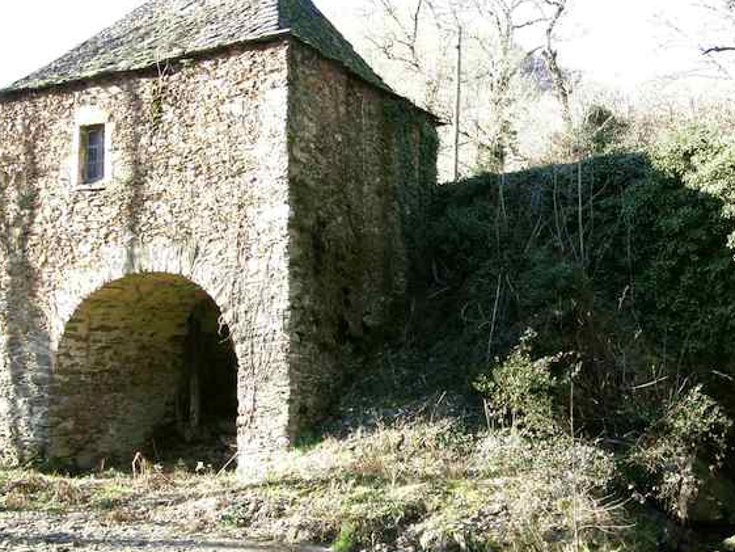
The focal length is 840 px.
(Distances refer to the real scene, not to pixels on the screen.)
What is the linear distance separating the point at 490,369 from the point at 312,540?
148 inches

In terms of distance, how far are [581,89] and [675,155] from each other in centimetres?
1606

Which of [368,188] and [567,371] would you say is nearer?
[567,371]

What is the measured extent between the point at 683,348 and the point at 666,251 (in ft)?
4.80

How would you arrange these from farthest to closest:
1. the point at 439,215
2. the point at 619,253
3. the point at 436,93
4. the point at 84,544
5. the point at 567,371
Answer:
the point at 436,93, the point at 439,215, the point at 619,253, the point at 567,371, the point at 84,544

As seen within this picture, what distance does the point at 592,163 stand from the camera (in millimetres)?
13659

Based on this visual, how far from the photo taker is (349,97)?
1316 centimetres

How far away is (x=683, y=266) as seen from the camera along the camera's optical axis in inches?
459

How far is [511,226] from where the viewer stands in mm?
13814

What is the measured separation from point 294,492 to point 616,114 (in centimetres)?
1664

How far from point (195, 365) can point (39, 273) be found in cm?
291

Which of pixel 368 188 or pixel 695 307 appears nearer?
pixel 695 307

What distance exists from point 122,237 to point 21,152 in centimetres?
255

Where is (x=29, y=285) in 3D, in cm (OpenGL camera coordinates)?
(-520, -15, -1351)

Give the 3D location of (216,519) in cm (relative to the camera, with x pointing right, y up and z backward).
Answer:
(-165, -269, -934)

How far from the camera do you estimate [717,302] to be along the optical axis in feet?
36.7

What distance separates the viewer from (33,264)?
13526mm

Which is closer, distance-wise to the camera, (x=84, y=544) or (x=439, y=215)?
(x=84, y=544)

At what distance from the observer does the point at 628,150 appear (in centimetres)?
1468

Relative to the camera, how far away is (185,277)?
12.4 meters

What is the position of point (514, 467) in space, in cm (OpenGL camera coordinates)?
(166, -217, -935)

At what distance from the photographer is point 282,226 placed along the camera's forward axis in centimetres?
1150

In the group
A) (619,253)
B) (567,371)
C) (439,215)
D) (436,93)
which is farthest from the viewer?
(436,93)
